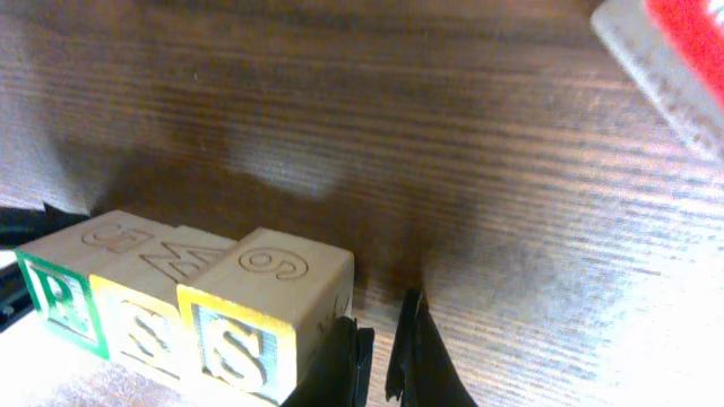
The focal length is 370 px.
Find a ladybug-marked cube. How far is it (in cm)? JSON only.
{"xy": [263, 304], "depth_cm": 7.6}
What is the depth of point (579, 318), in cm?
8.1
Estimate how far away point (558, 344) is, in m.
0.085
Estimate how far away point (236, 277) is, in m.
0.083
